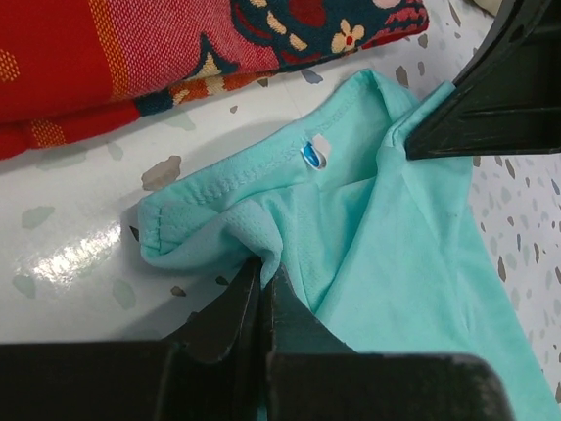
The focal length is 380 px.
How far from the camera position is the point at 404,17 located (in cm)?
21.5

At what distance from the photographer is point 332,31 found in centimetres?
18.7

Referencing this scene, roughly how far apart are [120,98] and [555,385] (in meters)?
0.386

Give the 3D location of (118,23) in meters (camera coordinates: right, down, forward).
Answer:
(-0.049, -0.057, 0.116)

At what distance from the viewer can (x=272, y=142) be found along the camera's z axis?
0.183 m

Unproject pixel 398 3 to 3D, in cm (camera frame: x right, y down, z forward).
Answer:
(6.7, -11.8, 21.3)

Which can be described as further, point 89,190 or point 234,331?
point 89,190

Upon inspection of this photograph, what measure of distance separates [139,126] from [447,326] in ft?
0.654

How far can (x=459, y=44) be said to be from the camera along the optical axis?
0.341 meters

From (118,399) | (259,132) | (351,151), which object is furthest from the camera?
(351,151)

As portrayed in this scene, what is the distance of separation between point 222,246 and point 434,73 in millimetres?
251

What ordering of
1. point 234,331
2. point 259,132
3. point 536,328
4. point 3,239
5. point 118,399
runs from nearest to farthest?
1. point 118,399
2. point 234,331
3. point 3,239
4. point 259,132
5. point 536,328

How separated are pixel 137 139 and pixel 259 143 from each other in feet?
0.177

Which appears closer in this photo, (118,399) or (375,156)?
(118,399)

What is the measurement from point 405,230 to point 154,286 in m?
0.140

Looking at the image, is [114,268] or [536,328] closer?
[114,268]

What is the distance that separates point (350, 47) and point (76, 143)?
0.467 feet

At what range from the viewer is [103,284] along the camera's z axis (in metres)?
0.137

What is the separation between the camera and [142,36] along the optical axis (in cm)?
12.1

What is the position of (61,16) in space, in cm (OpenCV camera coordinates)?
(-6.1, -5.4, 10.6)

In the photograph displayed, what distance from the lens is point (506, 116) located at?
20.8 cm

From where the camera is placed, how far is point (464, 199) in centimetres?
23.7

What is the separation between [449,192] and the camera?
23.5 centimetres
